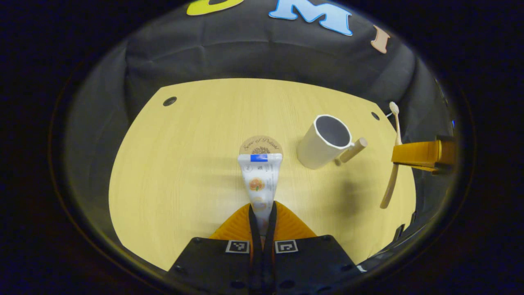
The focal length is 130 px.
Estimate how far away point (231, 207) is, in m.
0.229
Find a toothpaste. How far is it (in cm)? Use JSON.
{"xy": [260, 176], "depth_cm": 13.5}
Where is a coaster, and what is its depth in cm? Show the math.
Position in the image: (260, 146)
Edge pixels: (241, 145), (279, 144)
Apparent span = sqrt((279 - 241)**2 + (145 - 144)**2) = 38 px
Physical span ~ 9.2 cm
Depth = focal length * physical span / apparent span = 130 * 9.2 / 38 = 31.5 cm
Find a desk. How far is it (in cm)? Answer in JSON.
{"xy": [184, 164], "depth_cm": 27.0}
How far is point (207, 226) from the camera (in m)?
0.198
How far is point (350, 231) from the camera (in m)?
0.197
